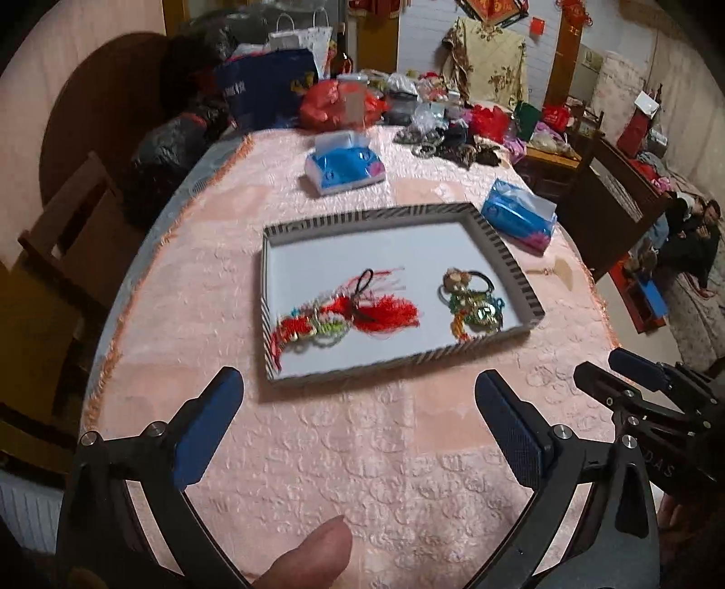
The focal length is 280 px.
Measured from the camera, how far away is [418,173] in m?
0.534

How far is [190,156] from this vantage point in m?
0.677

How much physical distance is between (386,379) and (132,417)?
1.065 feet

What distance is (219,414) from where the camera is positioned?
0.089m

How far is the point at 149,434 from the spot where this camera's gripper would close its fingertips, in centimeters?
9.6

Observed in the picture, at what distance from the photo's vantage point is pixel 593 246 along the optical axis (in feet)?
2.192

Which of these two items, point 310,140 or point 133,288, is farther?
point 310,140

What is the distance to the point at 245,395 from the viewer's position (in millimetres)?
273

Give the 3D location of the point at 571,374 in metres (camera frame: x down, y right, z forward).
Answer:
(0.101, 0.278, 0.277)

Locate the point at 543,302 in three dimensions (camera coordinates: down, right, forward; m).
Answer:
(0.008, 0.271, 0.345)

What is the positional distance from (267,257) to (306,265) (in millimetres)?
55

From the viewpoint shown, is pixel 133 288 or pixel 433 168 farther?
pixel 433 168

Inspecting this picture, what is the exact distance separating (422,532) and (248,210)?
534 millimetres

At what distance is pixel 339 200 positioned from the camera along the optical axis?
470 millimetres

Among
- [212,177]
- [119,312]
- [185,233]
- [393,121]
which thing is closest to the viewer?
[119,312]

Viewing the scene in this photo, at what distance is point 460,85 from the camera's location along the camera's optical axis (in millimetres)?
2019

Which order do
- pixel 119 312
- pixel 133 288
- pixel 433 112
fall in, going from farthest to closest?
1. pixel 433 112
2. pixel 133 288
3. pixel 119 312

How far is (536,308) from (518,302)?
34 millimetres

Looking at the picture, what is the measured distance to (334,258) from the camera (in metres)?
0.384

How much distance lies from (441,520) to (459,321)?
0.751ft

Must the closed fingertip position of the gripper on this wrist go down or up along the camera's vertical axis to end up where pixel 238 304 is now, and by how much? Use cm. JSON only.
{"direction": "up", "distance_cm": 2.4}

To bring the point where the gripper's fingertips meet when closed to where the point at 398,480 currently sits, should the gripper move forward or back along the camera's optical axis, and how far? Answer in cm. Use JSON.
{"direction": "forward", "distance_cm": 9.4}

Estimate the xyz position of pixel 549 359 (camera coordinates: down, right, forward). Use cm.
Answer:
(8.1, 24.5, 29.2)

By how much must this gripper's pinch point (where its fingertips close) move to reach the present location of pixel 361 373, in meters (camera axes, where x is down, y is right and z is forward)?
(0.042, 0.003, 0.144)

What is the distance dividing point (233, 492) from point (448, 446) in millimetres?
225

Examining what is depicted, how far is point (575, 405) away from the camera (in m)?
0.253

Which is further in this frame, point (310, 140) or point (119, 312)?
point (310, 140)
